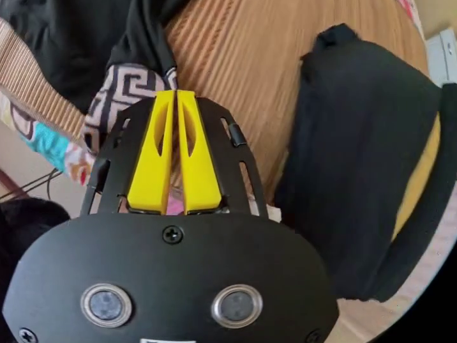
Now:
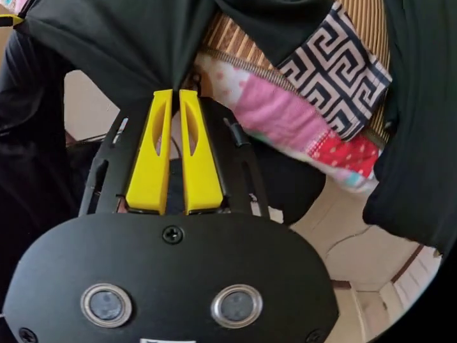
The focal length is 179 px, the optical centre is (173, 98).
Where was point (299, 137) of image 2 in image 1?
hidden
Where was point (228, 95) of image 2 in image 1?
hidden
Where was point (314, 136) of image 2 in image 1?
hidden
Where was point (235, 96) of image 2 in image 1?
hidden
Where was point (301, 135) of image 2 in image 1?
hidden
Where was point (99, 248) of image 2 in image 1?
on the gripper
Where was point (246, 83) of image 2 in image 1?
hidden
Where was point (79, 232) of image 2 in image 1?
on the gripper
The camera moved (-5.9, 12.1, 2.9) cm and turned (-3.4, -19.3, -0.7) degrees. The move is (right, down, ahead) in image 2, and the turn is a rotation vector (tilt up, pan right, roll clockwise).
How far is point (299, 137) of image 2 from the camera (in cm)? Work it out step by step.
In image 1: hidden, so can't triangulate
Depth by eye: about 18.1 cm
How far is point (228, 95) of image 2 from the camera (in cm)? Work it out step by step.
In image 1: hidden, so can't triangulate
Depth by eye: about 20.8 cm
